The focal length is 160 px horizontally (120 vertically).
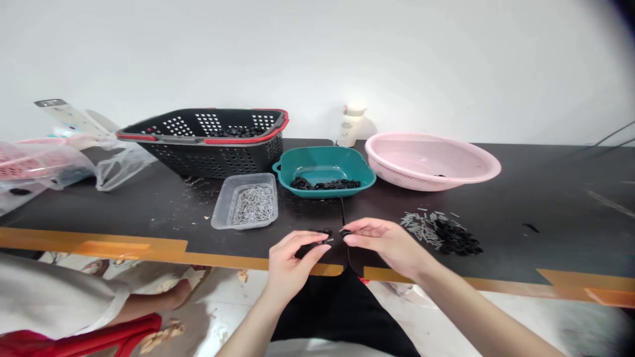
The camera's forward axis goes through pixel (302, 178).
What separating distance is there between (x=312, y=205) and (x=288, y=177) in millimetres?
117

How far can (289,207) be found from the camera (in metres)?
0.371

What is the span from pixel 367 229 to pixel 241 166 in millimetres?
325

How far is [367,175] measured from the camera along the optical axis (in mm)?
368

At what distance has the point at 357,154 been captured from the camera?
406mm

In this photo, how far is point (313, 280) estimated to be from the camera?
492 mm

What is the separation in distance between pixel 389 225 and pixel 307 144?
505mm

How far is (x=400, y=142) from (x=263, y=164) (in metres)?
0.412

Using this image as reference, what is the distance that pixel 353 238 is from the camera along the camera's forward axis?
223mm

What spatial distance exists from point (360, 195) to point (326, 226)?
8.37 inches

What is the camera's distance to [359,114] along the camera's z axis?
488 millimetres

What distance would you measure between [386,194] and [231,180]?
41.6 centimetres

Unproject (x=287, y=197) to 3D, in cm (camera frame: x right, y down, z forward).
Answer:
(-3.7, 6.2, 39.4)

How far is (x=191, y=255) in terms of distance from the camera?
0.292m

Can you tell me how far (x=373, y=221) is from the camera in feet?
0.802

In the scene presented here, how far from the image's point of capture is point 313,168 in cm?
46.3

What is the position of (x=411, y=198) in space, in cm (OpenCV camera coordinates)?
(28.9, 7.1, 41.9)

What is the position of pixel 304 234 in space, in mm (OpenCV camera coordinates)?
(3, 106, 226)
